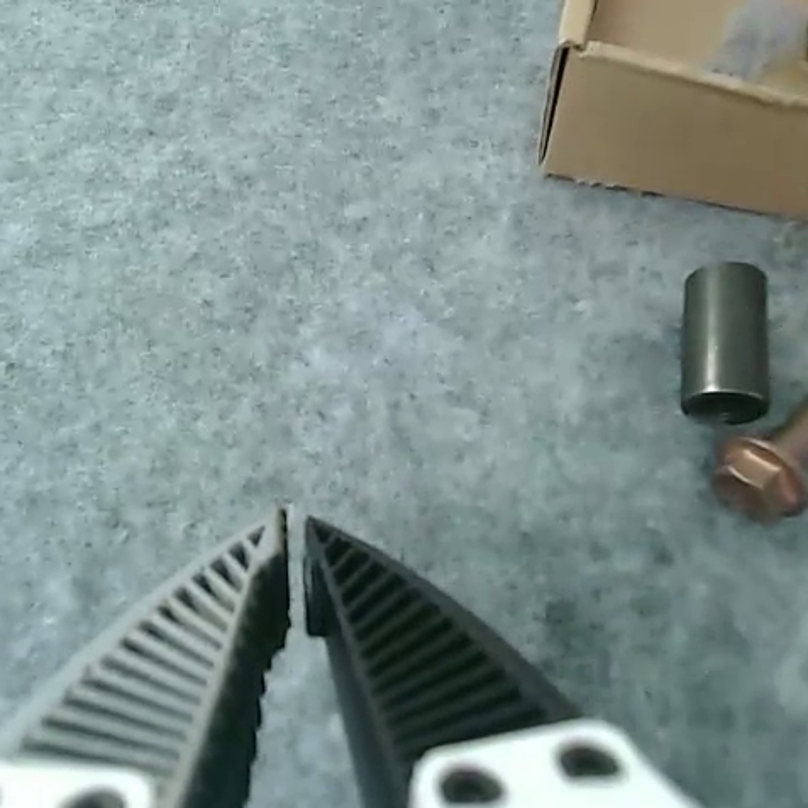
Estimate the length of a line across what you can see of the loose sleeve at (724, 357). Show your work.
Physical size ≈ 3.7 cm
Opposite edges: (724, 261), (724, 424)
Apparent size = 424 - 261 = 163 px
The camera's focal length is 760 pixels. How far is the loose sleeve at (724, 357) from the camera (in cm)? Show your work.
Distance = focal length × physical size / apparent size = 760 × 3.7 / 163 = 17.3 cm
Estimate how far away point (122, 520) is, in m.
0.18
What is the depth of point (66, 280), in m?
0.21
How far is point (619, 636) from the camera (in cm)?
16.5
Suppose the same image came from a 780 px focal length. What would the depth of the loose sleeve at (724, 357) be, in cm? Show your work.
Distance = focal length × physical size / apparent size = 780 × 3.7 / 163 = 17.7 cm
